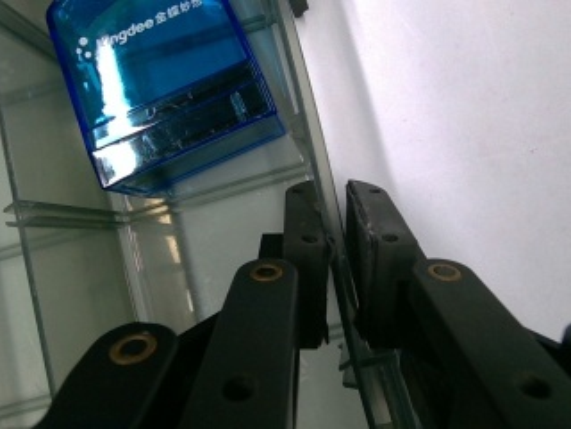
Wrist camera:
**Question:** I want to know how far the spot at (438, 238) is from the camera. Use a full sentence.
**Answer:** From the viewpoint of this photo, the spot at (438, 238) is 10.9 cm away.

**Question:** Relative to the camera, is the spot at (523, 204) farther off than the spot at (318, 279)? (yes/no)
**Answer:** Yes.

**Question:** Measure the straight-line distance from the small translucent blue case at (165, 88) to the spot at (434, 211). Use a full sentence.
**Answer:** The small translucent blue case at (165, 88) and the spot at (434, 211) are 8.1 cm apart.

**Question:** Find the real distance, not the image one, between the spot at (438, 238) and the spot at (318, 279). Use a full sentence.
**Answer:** The 3D distance between the spot at (438, 238) and the spot at (318, 279) comes to 5.1 cm.

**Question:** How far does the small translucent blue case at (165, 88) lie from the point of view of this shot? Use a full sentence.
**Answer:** From the viewpoint of this photo, the small translucent blue case at (165, 88) is 10.1 cm away.

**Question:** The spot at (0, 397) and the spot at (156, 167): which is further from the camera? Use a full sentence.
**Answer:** Of the spot at (0, 397) and the spot at (156, 167), the more remote from the camera is the spot at (0, 397).

